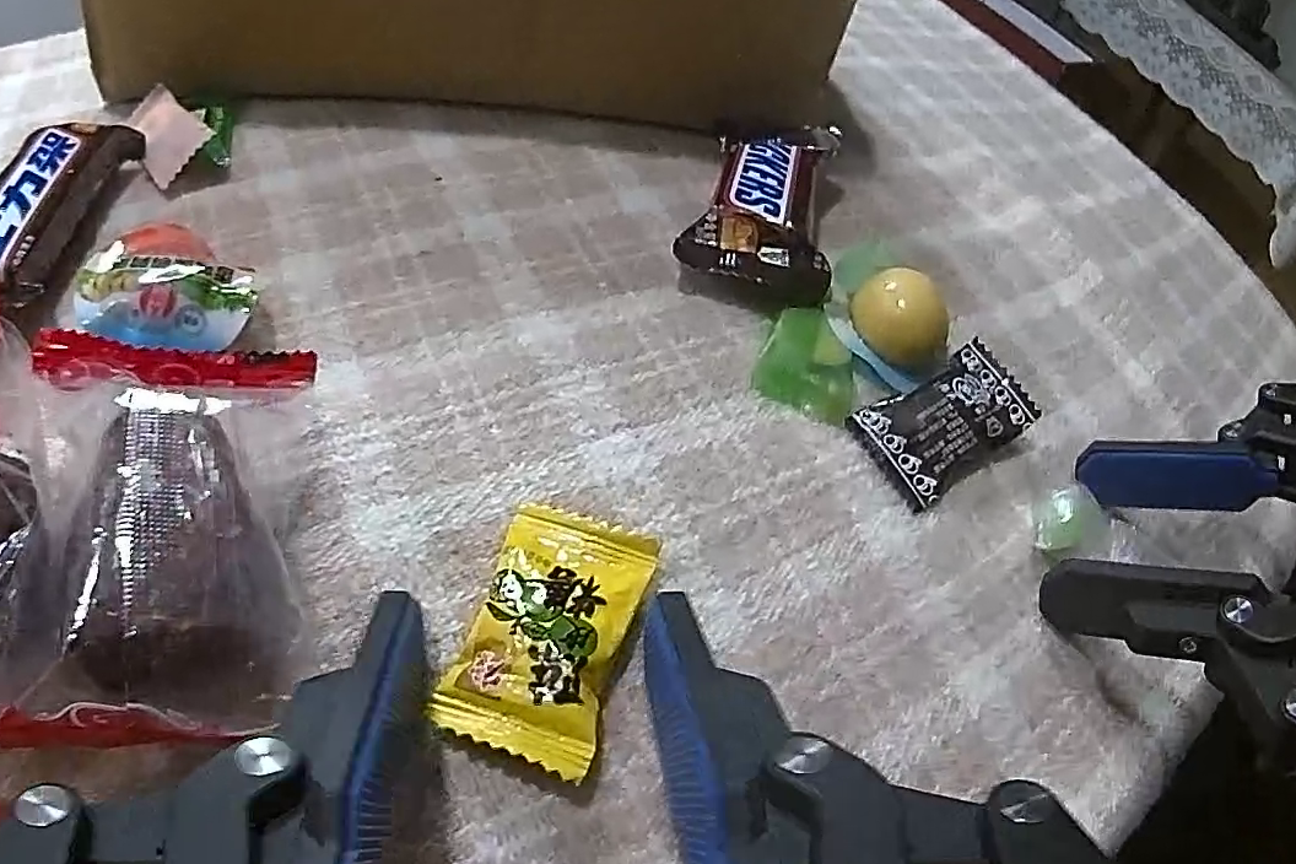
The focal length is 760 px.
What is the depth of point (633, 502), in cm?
14.8
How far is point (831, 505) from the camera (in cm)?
15.3
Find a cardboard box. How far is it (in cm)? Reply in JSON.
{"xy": [464, 21], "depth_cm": 20.2}
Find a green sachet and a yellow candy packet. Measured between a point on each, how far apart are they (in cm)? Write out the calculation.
Green sachet: at (217, 124), depth ≈ 20.4 cm
Yellow candy packet: at (550, 641), depth ≈ 11.9 cm
Offset in the image plane ≈ 16.1 cm
Depth offset = 20.4 - 11.9 = 8.5 cm
Total distance = √(offset in the image plane² + depth offset²) = √(16.1² + 8.5²) = 18.2 cm
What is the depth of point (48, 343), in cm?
11.4
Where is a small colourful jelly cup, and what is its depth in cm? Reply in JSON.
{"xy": [163, 303], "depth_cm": 14.4}
